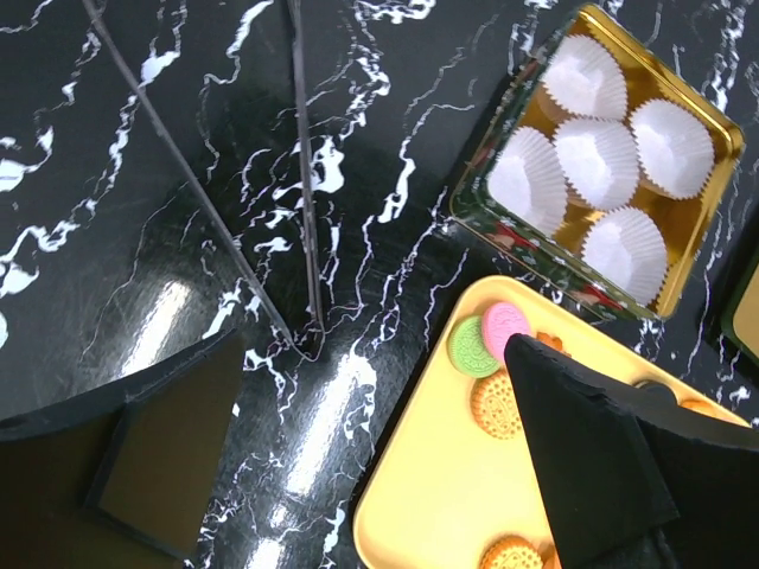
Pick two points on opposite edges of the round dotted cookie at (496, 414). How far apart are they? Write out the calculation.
Actual size ≈ 4.5 cm
Edges: (486, 378), (503, 439)
Size in the image = sqrt((503 - 486)^2 + (439 - 378)^2) = 63 px
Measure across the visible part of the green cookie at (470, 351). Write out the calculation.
Actual size ≈ 4.2 cm
Edges: (460, 323), (480, 377)
Size in the image = sqrt((480 - 460)^2 + (377 - 323)^2) = 58 px
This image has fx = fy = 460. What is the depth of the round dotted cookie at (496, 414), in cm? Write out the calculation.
Distance = focal length * actual size / size in the image = 460 * 4.5 / 63 = 32.9 cm
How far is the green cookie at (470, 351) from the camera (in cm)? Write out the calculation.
Distance = focal length * actual size / size in the image = 460 * 4.2 / 58 = 33.3 cm
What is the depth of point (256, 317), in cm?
30.1
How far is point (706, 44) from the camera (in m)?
0.42
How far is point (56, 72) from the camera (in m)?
0.28
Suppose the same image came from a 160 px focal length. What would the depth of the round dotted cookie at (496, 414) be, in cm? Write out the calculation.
Distance = focal length * actual size / size in the image = 160 * 4.5 / 63 = 11.4 cm
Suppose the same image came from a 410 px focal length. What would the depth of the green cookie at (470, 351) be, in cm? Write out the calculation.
Distance = focal length * actual size / size in the image = 410 * 4.2 / 58 = 29.7 cm
